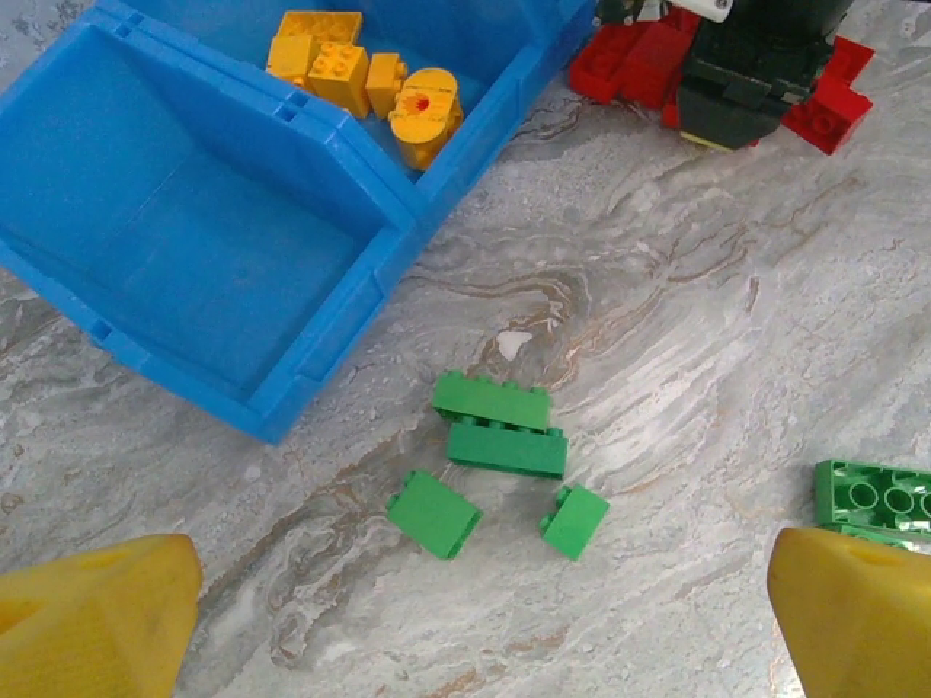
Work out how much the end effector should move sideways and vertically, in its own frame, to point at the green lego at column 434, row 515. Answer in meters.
left 0.023 / down 0.134
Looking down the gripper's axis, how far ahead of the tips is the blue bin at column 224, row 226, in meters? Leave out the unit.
0.341
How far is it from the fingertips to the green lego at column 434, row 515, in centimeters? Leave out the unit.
21.2
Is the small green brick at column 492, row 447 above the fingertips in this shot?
yes
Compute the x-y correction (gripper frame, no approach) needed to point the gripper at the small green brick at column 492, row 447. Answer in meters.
right 0.007 / down 0.107
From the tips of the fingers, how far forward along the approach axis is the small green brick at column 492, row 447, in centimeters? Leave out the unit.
18.5
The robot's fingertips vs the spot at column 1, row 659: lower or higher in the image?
higher
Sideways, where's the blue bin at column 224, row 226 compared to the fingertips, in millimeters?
left 186
